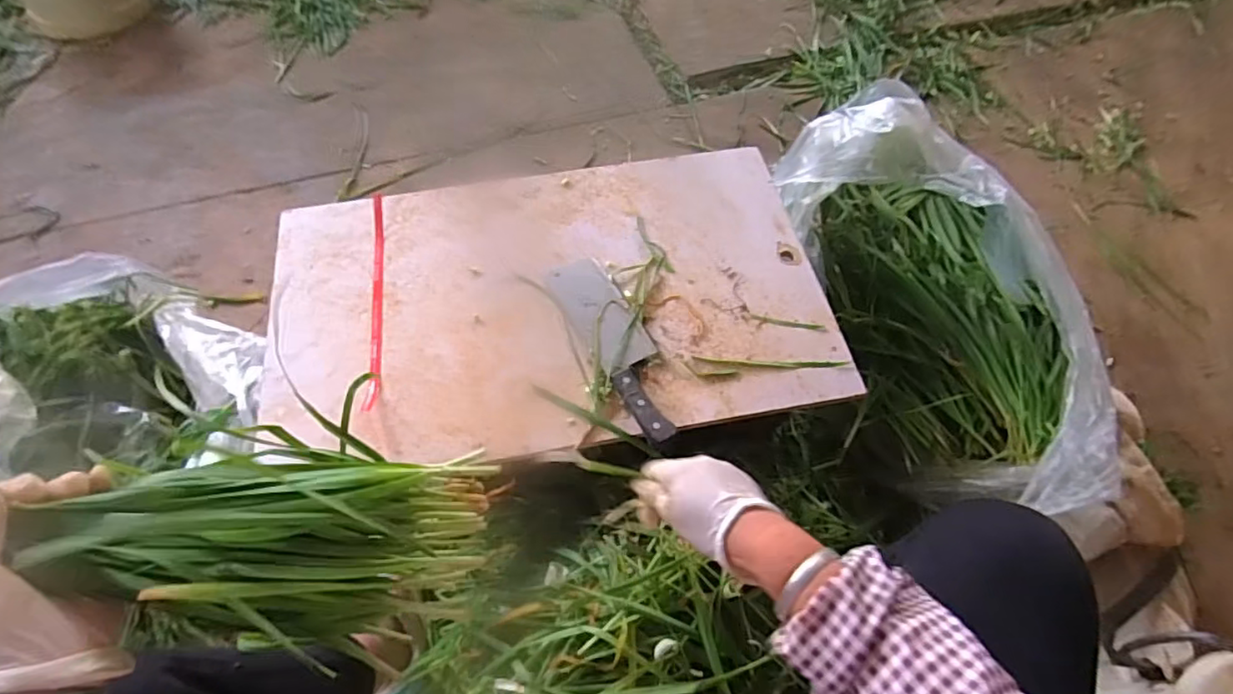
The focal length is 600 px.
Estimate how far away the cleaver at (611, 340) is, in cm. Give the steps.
Edges: (566, 264), (676, 433)
Physical span ≈ 23.1 cm
Apparent span = √((676 − 566)² + (433 − 264)²) = 202 px
Distance = focal length × physical span ÷ apparent span = 600 × 23.1 ÷ 202 = 68.6 cm
